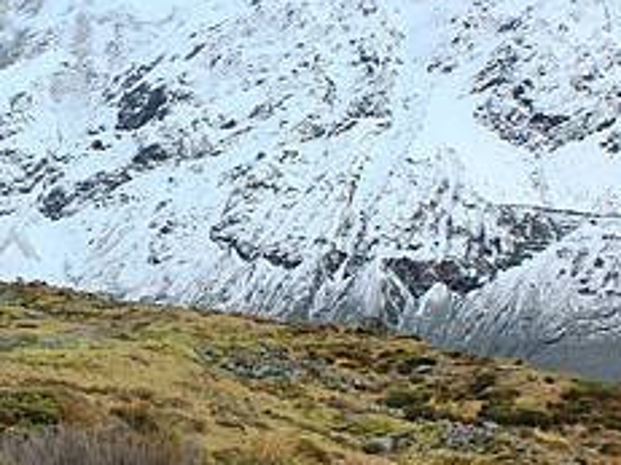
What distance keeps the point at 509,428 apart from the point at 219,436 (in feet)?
31.7

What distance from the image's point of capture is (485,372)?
3846cm

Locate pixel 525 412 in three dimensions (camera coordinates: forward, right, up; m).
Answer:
(30.76, 4.36, -3.68)

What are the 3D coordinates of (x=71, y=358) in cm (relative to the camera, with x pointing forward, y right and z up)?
(2768, -453, -240)

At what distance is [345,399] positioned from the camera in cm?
3098

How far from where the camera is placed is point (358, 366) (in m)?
39.2

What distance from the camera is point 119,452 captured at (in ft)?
26.4

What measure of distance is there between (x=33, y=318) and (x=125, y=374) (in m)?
14.0

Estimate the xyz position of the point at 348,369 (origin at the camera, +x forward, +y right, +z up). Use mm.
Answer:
(38230, 945, -3527)

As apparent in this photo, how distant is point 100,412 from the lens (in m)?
18.3

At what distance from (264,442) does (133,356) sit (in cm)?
1203

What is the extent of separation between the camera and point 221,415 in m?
23.7

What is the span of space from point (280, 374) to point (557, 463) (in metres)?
11.5

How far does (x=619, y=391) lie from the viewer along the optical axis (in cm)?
3689

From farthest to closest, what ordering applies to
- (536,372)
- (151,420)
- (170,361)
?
(536,372), (170,361), (151,420)

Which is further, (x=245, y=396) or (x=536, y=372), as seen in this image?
(x=536, y=372)

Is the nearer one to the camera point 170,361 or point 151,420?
point 151,420

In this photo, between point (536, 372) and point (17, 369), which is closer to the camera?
point (17, 369)

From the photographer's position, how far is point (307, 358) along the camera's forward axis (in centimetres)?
3957

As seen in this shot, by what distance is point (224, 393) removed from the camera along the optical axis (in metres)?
27.1

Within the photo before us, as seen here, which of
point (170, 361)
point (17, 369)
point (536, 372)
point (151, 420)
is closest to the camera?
point (151, 420)

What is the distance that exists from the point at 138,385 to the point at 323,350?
17.8 metres

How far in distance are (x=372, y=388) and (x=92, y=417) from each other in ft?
58.6
